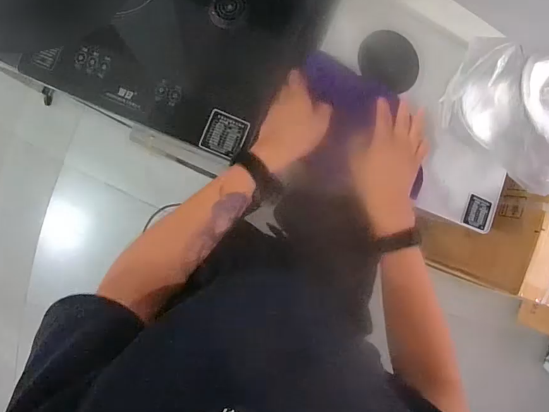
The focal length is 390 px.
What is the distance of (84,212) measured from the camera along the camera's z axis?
137.1 cm

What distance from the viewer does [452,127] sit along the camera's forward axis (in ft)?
1.785

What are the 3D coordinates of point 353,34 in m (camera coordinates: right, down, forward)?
(0.113, -0.253, 0.525)

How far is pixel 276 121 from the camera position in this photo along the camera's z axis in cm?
48.3

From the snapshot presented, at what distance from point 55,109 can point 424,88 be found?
1.288 metres

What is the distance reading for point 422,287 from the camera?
412 mm

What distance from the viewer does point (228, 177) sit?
41.8 cm

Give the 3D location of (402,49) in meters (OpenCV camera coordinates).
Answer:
(0.197, -0.245, 0.551)

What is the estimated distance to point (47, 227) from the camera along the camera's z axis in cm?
135.6

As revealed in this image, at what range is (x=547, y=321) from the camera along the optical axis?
155.5 centimetres

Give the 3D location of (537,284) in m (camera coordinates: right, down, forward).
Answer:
(0.473, 0.157, 0.582)

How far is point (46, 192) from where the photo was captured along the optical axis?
132.2cm

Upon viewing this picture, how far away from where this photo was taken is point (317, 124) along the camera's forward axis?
1.551ft
